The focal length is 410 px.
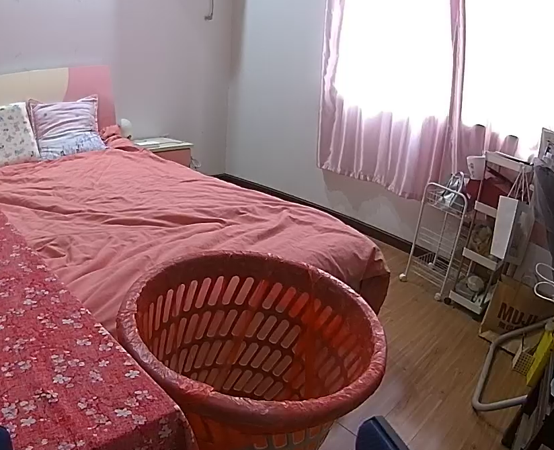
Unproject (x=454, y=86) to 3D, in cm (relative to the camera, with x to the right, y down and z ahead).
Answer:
(100.5, -79.7, 208.2)

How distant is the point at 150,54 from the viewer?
2.711 meters

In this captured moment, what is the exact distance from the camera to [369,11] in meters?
2.365

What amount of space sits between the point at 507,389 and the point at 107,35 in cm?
295.1

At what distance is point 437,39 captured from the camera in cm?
211.1

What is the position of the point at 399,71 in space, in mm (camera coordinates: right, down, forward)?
(766, -944, 2338)

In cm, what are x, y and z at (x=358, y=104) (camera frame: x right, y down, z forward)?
(54.0, -78.3, 257.7)

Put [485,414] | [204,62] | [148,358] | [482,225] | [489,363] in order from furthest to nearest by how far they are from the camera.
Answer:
1. [204,62]
2. [482,225]
3. [489,363]
4. [485,414]
5. [148,358]

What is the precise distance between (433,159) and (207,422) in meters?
2.251

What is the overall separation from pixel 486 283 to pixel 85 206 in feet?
6.219

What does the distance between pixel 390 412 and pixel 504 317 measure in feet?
2.785

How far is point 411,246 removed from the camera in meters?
2.544

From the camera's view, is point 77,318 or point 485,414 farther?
point 485,414

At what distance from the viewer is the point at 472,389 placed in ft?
4.558

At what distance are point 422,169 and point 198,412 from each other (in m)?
2.287

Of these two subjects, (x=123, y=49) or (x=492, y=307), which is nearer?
(x=492, y=307)

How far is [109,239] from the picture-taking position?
1.101 m

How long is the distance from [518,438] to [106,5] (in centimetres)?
308.8

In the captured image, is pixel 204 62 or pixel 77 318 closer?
pixel 77 318

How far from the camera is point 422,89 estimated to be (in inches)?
88.98

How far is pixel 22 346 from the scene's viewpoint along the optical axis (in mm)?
289

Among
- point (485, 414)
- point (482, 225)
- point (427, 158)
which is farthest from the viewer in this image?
point (427, 158)

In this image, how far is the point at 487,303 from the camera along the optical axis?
1.886m
